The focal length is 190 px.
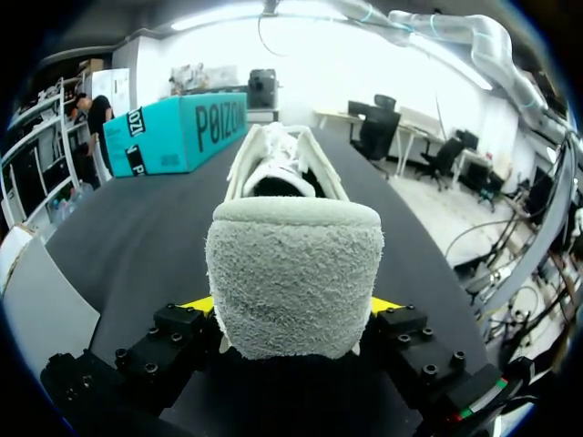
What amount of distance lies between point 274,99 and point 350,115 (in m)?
1.077

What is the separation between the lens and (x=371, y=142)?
1969 mm

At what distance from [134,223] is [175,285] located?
0.143 metres

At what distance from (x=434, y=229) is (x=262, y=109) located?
2.563 meters

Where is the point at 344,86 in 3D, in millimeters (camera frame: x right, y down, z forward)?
(805, -2153, 2360)

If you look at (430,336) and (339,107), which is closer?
(430,336)

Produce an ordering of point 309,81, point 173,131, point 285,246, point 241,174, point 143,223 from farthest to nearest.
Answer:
point 309,81 → point 173,131 → point 143,223 → point 241,174 → point 285,246

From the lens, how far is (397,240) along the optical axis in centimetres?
21.0

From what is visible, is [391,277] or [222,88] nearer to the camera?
[391,277]

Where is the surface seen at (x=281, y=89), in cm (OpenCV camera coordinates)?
(-16.9, -203.5, 239.9)

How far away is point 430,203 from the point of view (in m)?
1.944

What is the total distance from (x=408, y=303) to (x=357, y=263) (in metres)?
0.134

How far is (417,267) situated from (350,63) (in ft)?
10.844

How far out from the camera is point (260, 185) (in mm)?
119

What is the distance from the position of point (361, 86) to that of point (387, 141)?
4.181 ft

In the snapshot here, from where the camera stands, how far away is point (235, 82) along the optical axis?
82.67 inches

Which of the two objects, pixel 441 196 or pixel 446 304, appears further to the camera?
pixel 441 196

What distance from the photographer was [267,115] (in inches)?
103.01

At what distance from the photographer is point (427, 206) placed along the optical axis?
1.882m

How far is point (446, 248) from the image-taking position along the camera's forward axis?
1.306 metres

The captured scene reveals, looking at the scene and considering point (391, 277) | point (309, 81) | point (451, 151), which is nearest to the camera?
point (391, 277)

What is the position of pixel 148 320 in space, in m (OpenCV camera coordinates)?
(-0.117, 0.078, 0.109)

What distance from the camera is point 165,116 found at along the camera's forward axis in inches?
10.18
